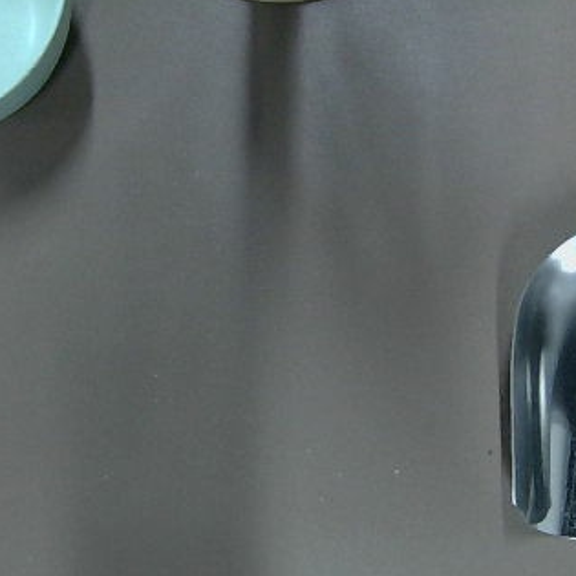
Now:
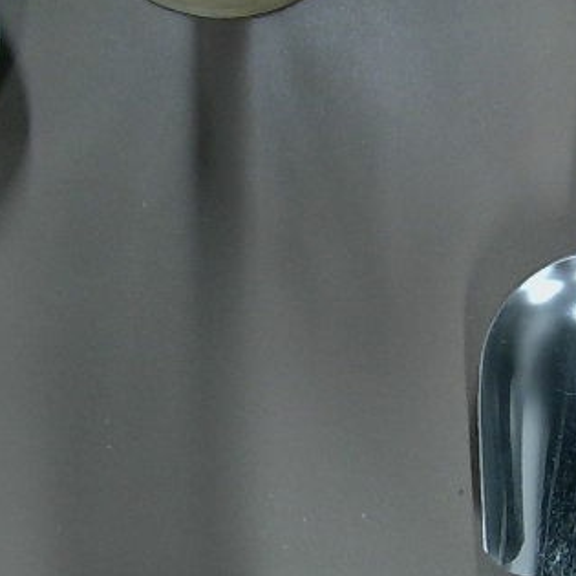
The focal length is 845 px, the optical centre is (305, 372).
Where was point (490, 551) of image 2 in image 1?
[519, 509]
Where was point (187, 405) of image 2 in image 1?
[231, 362]
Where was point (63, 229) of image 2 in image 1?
[120, 195]
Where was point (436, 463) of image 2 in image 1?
[466, 425]
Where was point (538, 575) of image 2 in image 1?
[563, 533]
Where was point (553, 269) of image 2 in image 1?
out of view
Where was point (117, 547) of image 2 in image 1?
[161, 496]
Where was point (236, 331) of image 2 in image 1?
[280, 295]
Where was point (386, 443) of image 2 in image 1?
[420, 404]
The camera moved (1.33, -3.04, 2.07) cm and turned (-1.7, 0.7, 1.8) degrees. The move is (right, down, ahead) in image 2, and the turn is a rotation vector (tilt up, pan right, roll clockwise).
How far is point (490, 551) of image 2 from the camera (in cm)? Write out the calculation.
Match in image 1: (519, 509)
Lens distortion: small
Without the rotation = (519, 509) rotated by (1.7, -0.7, -1.8) degrees = (511, 476)
Shift in y = 476 - 551 = -75 px
Pixels from centre = 476 - 372 = 104 px
Depth = (focal length × move down - pixels from centre × move ahead) / shift = (845 × (-3.04) - 104 × 2.07) / (-75) = (-2568.8 - 215.28) / (-75) = -2784.08 / (-75) = 37.1 cm
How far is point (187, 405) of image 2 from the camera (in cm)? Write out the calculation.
Match in image 1: (231, 362)
Lens distortion: small
Without the rotation = (231, 362) rotated by (1.7, -0.7, -1.8) degrees = (220, 339)
Shift in y = 339 - 405 = -66 px
Pixels from centre = 339 - 372 = -33 px
Depth = (focal length × move down - pixels from centre × move ahead) / shift = (845 × (-3.04) - (-33) × 2.07) / (-66) = (-2568.8 - (-68.31)) / (-66) = -2500.49 / (-66) = 37.9 cm
